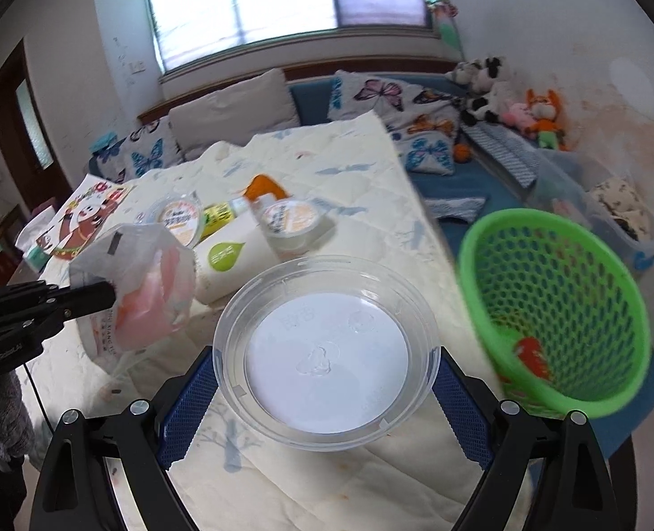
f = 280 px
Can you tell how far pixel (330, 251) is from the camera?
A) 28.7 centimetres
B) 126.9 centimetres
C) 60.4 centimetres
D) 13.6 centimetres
A
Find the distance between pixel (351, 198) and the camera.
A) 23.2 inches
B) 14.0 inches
B
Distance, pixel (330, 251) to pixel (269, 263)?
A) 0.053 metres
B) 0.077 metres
B
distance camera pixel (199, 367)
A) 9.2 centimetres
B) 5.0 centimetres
A
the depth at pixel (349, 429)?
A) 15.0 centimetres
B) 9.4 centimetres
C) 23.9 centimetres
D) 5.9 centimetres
B
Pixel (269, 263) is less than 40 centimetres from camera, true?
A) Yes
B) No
A
